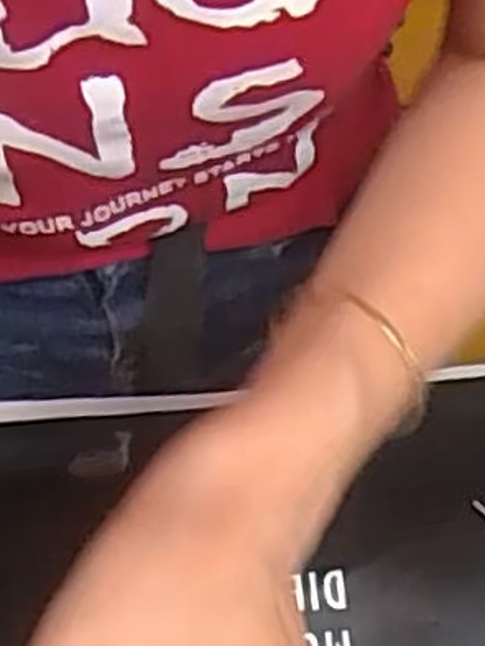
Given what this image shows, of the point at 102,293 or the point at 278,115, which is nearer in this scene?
the point at 278,115

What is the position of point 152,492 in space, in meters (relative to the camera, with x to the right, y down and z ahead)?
(-0.020, 0.038, 0.238)

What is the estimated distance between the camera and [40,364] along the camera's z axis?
17.77 inches

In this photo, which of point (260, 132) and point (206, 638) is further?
point (260, 132)

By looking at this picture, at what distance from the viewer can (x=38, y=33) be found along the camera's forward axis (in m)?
0.282

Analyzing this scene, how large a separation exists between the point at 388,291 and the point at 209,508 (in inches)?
3.46

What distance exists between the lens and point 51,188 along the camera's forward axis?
0.343 meters

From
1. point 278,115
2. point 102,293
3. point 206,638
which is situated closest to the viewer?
point 206,638

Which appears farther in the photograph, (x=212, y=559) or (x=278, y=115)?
(x=278, y=115)

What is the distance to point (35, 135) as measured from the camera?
1.044ft

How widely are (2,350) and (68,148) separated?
0.144m

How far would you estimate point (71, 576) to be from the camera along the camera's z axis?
22.6 centimetres

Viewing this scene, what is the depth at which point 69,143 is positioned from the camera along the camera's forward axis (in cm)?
32.6

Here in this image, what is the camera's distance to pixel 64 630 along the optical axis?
0.700 ft

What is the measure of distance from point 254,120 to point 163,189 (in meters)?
0.043

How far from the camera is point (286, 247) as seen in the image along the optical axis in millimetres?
459

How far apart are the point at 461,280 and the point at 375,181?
0.052 m

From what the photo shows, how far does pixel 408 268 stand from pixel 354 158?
0.509 ft

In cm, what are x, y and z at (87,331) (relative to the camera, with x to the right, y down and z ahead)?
(-6.3, 0.4, 43.8)

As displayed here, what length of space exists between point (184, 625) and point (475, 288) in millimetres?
139

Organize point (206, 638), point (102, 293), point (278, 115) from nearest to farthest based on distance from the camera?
point (206, 638), point (278, 115), point (102, 293)

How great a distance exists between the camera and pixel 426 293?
0.293 metres

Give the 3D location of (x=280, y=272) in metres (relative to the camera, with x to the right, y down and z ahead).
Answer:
(0.016, -0.021, 0.452)
